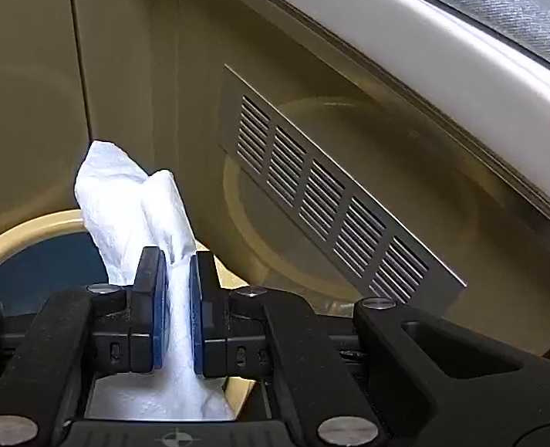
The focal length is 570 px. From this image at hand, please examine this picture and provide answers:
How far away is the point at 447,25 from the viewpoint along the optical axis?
0.720ft

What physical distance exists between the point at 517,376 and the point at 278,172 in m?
0.350

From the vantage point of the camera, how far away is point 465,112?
23.1cm

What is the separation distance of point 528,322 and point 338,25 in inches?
7.11

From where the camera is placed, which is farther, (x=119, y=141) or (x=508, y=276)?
(x=119, y=141)

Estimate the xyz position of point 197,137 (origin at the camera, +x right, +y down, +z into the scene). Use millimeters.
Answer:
(-67, -75, 495)

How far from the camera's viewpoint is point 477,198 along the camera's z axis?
0.276 meters

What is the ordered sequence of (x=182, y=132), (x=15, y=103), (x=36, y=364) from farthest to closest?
(x=182, y=132) → (x=15, y=103) → (x=36, y=364)

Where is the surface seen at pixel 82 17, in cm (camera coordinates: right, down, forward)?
(-15.2, -16.2, 42.0)

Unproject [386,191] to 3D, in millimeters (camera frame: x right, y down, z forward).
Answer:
(65, -17, 333)

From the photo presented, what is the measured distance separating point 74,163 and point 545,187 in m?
0.432

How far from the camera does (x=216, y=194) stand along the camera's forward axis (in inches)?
20.66

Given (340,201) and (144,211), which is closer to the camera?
(144,211)

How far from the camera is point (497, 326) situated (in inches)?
11.94

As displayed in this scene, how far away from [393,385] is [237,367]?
1.21 inches

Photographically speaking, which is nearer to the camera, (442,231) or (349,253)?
(442,231)

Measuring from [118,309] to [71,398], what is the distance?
3.5 centimetres

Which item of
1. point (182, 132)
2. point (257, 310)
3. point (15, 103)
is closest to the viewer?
point (257, 310)

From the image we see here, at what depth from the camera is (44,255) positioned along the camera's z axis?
531 mm

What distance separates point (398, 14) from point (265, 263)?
30.9 centimetres

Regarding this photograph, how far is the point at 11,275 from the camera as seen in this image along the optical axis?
52.0cm

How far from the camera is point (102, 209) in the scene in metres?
0.158

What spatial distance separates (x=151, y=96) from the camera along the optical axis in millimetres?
533
